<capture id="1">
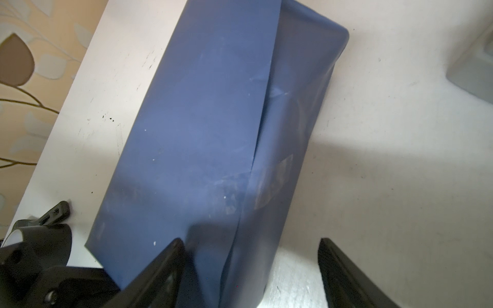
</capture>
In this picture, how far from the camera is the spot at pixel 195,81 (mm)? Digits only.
118
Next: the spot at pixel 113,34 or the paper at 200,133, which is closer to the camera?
paper at 200,133
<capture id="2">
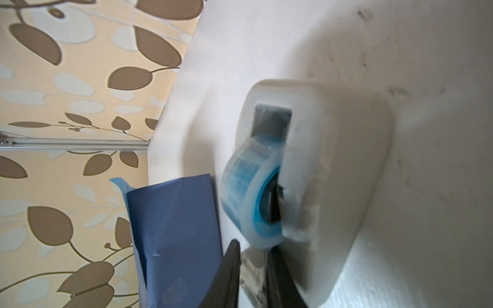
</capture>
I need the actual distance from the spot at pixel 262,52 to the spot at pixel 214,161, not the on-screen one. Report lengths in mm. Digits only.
129
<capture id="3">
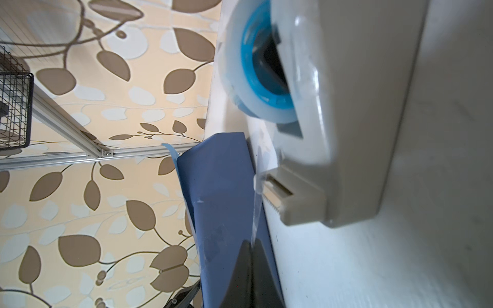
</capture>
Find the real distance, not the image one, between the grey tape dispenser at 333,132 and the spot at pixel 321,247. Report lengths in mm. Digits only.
88
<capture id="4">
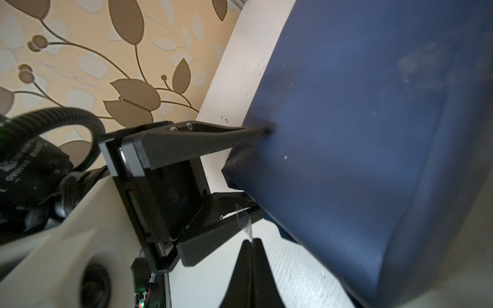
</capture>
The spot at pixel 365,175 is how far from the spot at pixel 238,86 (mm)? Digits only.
362
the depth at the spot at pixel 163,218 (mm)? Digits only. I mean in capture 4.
113
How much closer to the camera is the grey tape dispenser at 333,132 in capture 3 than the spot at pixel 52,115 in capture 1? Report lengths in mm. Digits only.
411
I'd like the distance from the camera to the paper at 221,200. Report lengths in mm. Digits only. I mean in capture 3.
187
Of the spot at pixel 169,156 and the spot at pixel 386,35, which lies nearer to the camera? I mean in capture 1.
spot at pixel 169,156
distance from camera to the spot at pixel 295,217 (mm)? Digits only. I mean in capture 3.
72
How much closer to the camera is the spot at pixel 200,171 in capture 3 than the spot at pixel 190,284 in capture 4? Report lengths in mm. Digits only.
87
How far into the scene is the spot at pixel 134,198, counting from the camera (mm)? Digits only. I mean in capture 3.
732
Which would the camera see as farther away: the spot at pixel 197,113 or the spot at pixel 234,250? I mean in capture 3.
spot at pixel 197,113
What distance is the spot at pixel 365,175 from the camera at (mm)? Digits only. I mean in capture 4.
67
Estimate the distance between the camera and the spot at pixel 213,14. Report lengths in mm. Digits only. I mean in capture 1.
122
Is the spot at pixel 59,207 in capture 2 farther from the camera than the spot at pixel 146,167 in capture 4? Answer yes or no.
Yes
